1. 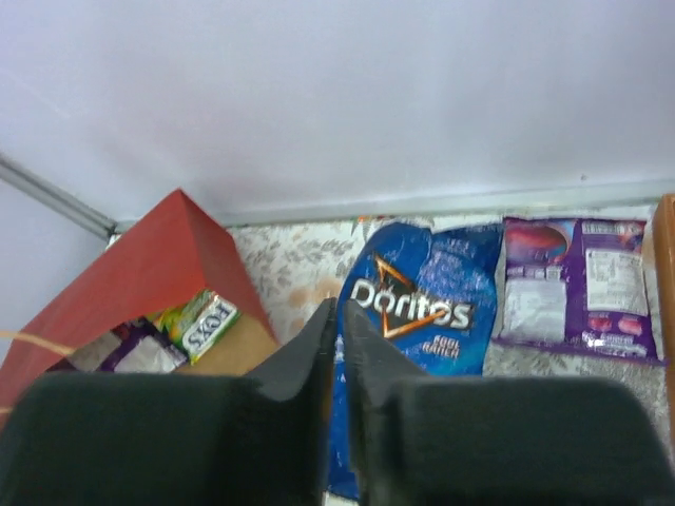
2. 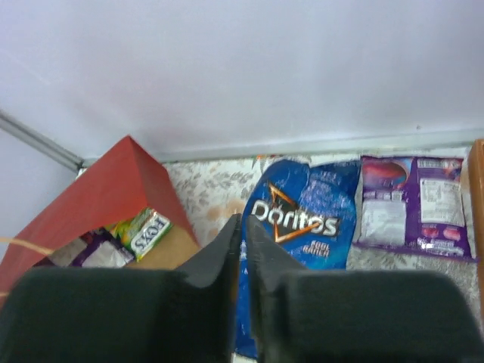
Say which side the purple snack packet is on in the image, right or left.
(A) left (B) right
B
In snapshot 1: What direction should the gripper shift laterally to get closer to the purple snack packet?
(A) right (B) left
A
